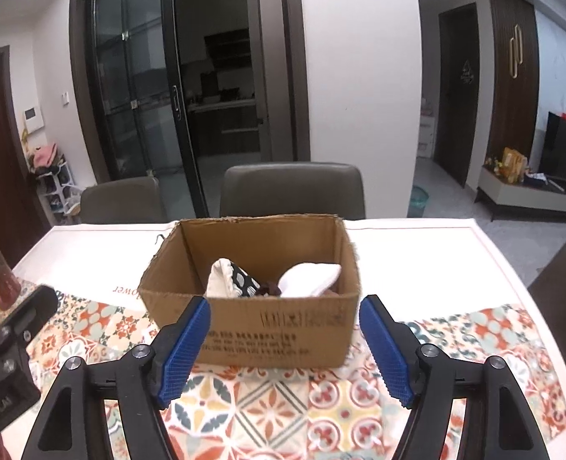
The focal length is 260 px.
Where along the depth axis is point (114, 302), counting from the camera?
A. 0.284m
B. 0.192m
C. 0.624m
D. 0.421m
D. 0.421m
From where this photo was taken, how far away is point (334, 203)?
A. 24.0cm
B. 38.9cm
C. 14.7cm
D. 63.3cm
D. 63.3cm
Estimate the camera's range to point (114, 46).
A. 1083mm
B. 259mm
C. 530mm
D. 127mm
A. 1083mm
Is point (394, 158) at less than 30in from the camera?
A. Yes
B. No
B. No
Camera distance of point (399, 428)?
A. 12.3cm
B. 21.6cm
B. 21.6cm
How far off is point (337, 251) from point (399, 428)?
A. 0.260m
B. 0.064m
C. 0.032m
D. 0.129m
A. 0.260m
